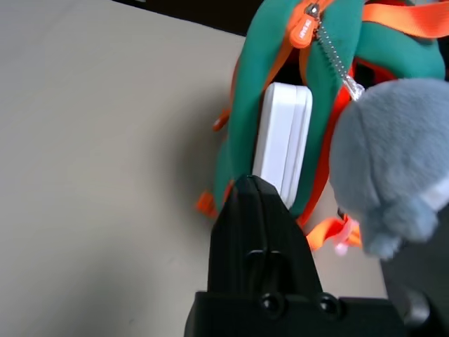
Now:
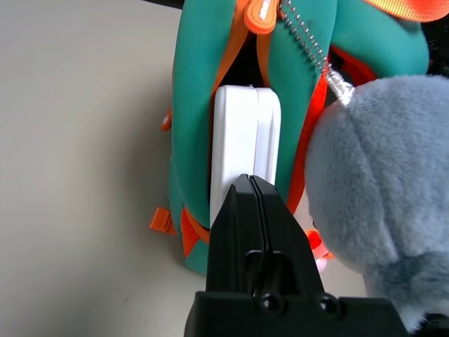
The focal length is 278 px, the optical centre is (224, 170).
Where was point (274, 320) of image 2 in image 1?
on the gripper
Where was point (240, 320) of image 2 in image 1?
on the gripper
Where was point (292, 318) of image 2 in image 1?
on the gripper
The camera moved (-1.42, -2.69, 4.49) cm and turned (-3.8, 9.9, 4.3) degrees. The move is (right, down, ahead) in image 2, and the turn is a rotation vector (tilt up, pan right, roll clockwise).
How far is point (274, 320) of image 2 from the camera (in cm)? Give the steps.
Same point in image 1: it moves with the camera, so can't triangulate
Depth by eye ≈ 5.8 cm
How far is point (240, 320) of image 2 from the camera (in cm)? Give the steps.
Same point in image 1: it moves with the camera, so can't triangulate
Depth by eye ≈ 5.6 cm
